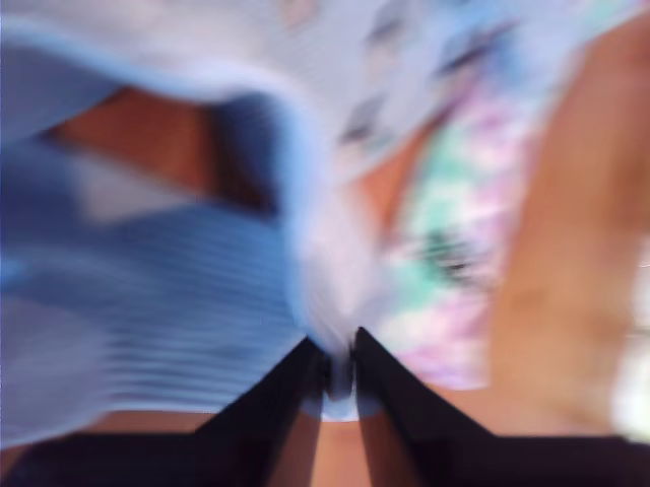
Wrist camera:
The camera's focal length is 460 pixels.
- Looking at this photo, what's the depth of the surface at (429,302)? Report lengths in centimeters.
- Roughly 21.7 cm.
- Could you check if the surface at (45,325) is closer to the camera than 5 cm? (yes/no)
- No
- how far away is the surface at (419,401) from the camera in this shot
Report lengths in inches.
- Somewhere near 3.5 in.
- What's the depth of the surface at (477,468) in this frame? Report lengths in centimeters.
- The surface at (477,468) sits about 5.2 cm away.
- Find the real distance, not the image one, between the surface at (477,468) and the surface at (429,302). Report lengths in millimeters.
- 168 mm
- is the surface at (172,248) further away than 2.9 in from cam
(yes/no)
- Yes
